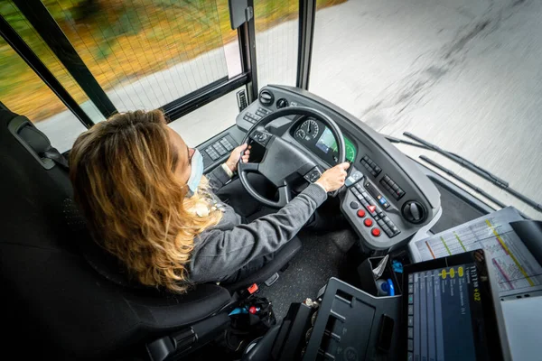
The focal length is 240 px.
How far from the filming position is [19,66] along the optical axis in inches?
40.8

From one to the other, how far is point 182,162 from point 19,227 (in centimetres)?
39

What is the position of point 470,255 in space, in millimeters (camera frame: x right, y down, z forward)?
(556, 210, 677)

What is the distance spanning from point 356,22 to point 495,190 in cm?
228

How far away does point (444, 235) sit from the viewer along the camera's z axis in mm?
1013

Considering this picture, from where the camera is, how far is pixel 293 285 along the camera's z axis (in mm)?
1569

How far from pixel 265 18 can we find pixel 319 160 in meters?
1.03

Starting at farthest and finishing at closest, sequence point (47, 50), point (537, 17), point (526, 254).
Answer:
point (537, 17) → point (47, 50) → point (526, 254)

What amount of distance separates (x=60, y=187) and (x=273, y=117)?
0.94 m

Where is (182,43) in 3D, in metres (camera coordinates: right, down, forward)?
(-0.51, -0.80, 1.41)

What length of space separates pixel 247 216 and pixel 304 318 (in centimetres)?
79

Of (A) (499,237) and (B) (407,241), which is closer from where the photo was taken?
(A) (499,237)

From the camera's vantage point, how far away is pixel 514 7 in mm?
2650

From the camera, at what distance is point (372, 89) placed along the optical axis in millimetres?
2150

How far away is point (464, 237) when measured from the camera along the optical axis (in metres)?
0.94

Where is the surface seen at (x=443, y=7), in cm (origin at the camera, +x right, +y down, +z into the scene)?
(197, -197, 277)

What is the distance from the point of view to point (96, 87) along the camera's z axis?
1.23 metres

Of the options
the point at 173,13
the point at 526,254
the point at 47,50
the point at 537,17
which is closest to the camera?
the point at 526,254

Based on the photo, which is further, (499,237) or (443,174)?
(443,174)

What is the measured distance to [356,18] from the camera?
272 cm

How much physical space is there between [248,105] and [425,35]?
2073 millimetres

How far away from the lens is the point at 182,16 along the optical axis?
1303mm

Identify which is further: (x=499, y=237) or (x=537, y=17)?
(x=537, y=17)
